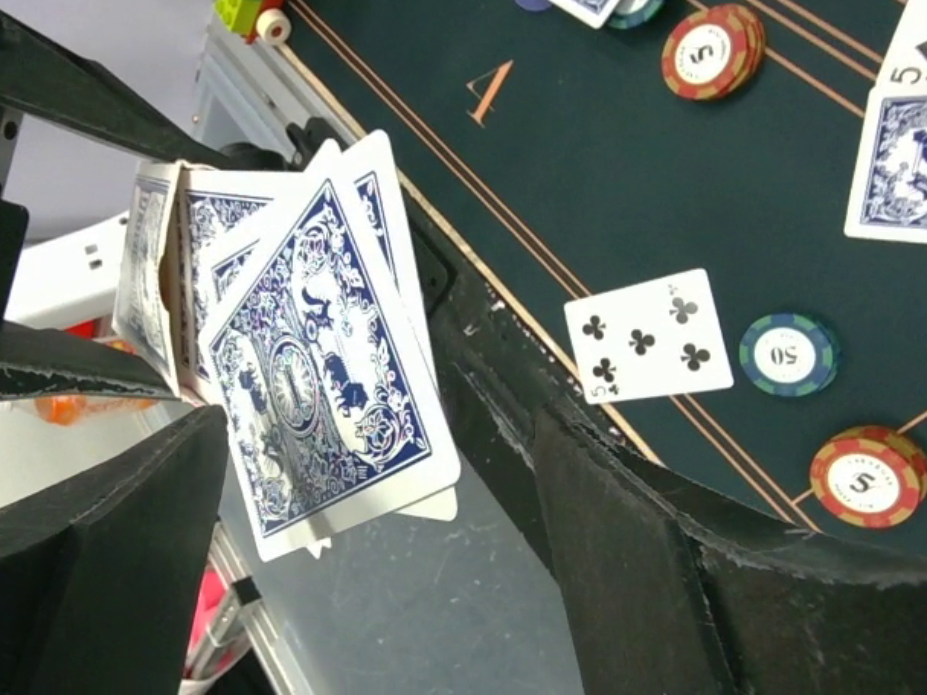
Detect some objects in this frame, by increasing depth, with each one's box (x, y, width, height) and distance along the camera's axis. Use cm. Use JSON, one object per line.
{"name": "white playing card", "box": [203, 131, 254, 390], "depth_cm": 11.6}
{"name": "white playing card", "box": [198, 172, 262, 387], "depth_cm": 12.7}
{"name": "playing card box", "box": [113, 162, 181, 243], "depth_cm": 18.4}
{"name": "red poker chip", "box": [810, 427, 114, 102], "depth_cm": 28.5}
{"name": "green poker chip", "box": [738, 312, 102, 86], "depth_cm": 31.0}
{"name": "red poker chip", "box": [662, 8, 90, 93], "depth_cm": 31.0}
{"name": "white playing card", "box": [566, 270, 167, 134], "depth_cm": 36.5}
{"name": "white plastic device", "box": [5, 212, 122, 117], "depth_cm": 41.3}
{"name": "orange plastic object", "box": [35, 395, 122, 32], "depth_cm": 75.1}

